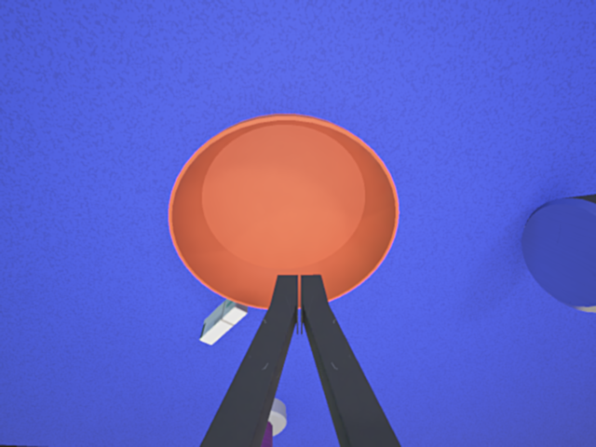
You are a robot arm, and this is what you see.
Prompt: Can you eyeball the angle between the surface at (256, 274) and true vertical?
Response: about 27°

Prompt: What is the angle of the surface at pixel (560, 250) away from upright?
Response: about 0°

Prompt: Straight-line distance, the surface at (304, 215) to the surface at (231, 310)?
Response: about 0.109 m

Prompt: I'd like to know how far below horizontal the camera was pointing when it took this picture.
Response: about 57°

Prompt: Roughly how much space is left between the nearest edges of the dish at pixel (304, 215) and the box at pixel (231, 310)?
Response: about 0.028 m

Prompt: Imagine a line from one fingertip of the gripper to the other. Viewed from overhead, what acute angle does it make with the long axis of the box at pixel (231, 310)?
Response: about 48°

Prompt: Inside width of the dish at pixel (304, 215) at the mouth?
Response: about 0.144 m

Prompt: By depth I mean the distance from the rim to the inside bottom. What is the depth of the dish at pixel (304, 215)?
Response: about 0.035 m

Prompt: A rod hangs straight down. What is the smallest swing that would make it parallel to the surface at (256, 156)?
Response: about 90°

